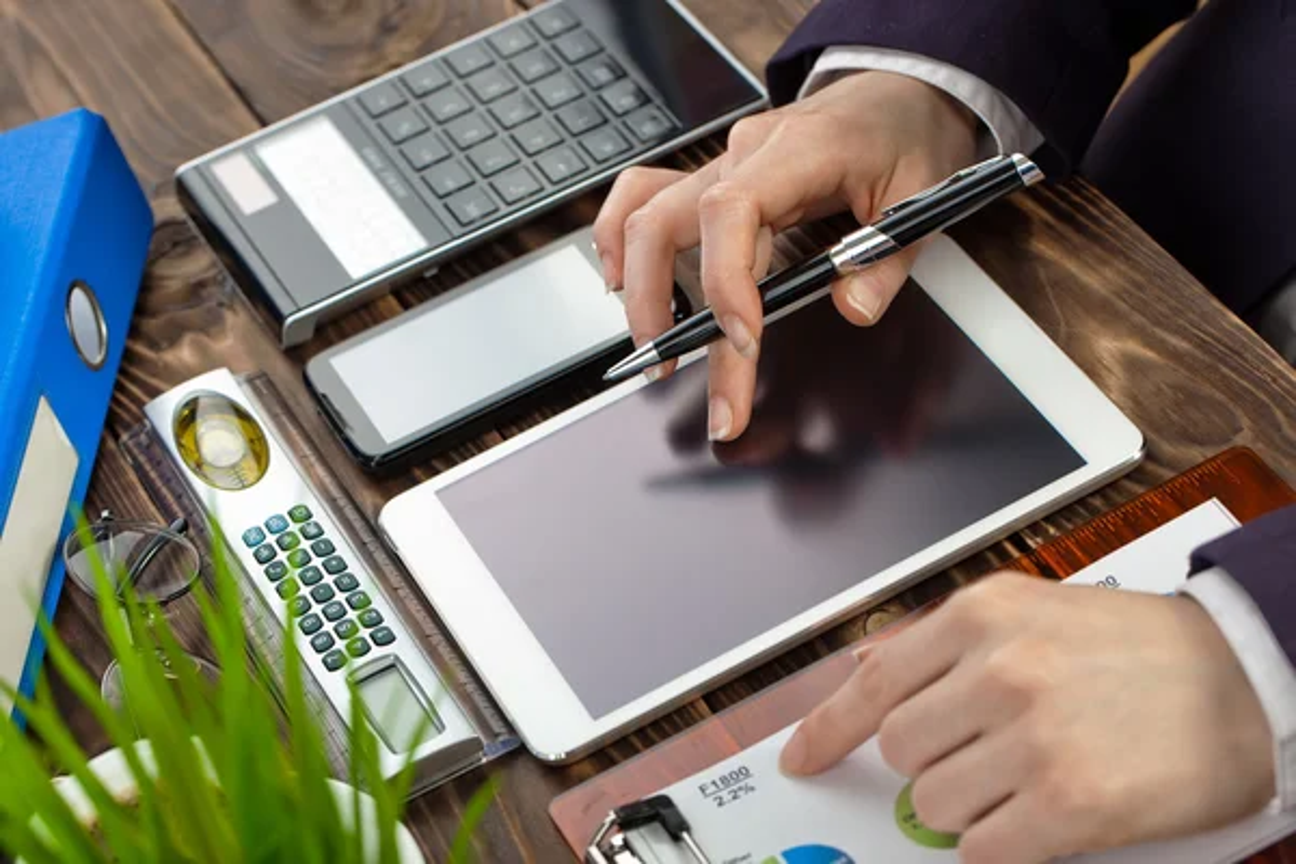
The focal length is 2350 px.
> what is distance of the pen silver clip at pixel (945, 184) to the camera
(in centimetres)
That's 64.9 centimetres.
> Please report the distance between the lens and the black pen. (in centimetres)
About 63.9 centimetres from the camera.
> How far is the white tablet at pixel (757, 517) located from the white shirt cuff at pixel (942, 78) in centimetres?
About 14.6 centimetres.
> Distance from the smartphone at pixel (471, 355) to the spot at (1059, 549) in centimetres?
roughly 17.1 centimetres
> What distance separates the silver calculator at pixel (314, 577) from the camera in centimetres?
That's 61.9 centimetres.
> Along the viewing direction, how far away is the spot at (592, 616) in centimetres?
61.2 centimetres, roughly.
